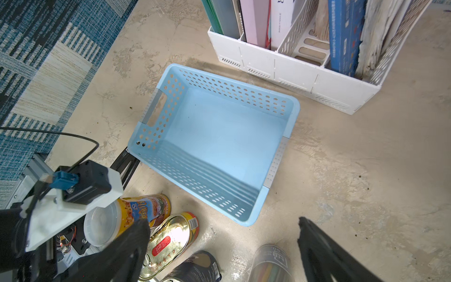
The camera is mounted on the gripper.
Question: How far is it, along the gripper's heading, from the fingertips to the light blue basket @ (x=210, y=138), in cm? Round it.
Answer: 28 centimeters

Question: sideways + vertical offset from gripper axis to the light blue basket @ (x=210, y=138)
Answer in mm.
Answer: 33 millimeters left, then 82 millimeters down

